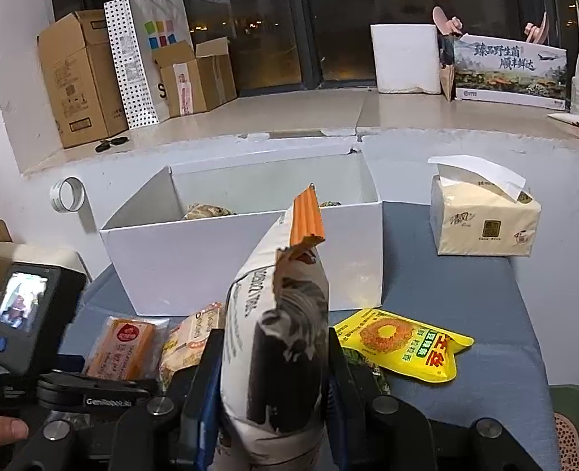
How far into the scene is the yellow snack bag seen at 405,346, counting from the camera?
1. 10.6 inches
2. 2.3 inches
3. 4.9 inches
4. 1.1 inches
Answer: 1
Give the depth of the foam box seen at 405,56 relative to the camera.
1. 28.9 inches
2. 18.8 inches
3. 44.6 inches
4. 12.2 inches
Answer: 1
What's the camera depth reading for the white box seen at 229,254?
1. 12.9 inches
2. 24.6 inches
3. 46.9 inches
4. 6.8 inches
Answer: 1
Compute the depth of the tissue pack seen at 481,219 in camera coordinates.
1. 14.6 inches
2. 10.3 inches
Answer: 1
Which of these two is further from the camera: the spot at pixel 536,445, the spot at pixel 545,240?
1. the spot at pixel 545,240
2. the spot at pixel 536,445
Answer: 1
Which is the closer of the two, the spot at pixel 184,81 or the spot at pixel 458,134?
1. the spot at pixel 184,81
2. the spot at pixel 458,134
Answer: 2
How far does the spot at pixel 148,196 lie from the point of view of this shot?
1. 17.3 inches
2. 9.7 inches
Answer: 1
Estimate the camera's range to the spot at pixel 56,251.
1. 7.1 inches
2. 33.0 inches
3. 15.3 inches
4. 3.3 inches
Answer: 2
